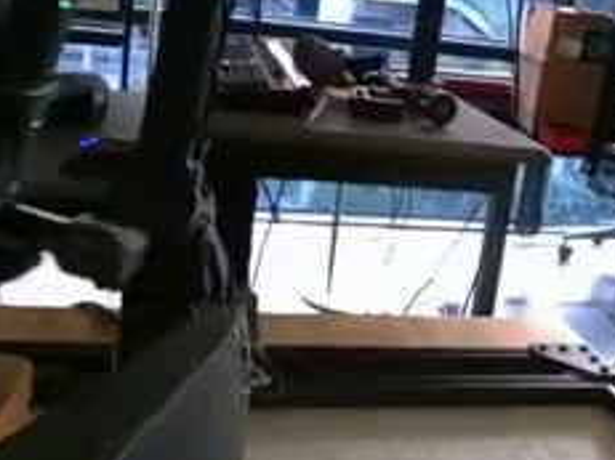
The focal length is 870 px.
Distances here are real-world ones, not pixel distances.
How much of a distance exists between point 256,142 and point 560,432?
1.573ft

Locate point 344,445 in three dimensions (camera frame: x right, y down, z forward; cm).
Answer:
(2.9, 15.5, 63.1)

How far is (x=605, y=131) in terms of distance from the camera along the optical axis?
2329mm

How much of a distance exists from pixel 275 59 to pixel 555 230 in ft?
9.74

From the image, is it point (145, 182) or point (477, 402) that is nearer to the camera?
point (145, 182)

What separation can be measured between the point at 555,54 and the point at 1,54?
85.43 inches

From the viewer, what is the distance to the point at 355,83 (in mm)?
1207

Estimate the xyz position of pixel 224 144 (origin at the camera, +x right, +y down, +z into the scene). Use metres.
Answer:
(-0.089, -0.096, 0.972)

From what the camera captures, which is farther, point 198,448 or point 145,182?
point 145,182

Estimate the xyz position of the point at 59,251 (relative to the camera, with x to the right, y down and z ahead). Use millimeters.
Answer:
(-114, 9, 417)

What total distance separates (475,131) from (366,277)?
211.7 cm

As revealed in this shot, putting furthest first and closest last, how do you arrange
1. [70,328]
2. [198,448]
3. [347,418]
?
[70,328] > [347,418] > [198,448]

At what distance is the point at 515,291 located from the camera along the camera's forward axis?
3.51m

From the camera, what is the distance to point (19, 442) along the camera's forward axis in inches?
2.81

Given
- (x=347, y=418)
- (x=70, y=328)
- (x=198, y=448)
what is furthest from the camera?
(x=70, y=328)

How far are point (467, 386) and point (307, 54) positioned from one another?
68.0cm

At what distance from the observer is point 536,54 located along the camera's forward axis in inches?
95.30

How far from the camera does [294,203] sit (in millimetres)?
3734

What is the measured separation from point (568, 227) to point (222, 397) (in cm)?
398.1

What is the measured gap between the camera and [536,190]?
3802 mm

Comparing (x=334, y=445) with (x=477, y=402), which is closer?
(x=334, y=445)

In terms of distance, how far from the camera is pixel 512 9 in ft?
11.84

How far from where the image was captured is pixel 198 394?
84 mm
